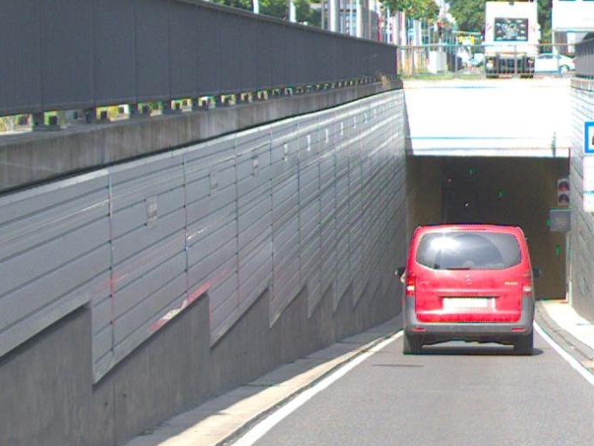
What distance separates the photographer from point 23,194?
49.2 ft

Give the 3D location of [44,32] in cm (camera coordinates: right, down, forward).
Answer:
(-141, -105, 1693)

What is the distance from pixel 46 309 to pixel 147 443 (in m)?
4.33

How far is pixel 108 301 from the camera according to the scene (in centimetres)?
1763

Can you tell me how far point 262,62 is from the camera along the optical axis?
32099mm

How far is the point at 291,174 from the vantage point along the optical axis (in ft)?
107

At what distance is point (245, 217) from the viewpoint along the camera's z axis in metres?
26.9

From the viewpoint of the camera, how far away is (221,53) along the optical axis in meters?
27.4

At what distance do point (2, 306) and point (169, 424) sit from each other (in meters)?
6.79

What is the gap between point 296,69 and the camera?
3695 cm

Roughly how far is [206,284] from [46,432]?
8.31 metres

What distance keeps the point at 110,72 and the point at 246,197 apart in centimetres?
751

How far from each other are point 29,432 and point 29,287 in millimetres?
710

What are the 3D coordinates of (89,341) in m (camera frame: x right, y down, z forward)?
(-1.16, 0.66, 17.04)

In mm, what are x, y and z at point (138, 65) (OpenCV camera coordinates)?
(-1116, -1103, 21316)

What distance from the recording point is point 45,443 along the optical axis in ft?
50.1

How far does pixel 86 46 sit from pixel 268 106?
13.7 m

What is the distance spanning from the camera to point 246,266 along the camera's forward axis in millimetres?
27007
